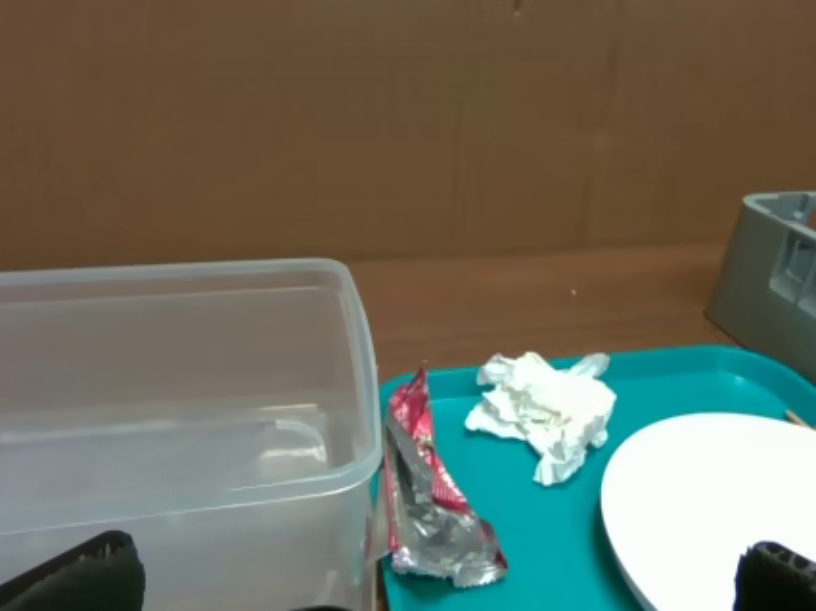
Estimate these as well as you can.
Q: How far is the wrapper from where the picture was taken?
A: 30.0 centimetres
Q: What's the horizontal offset of the wrapper from the tool tip in this view?
A: 0.8 centimetres to the left
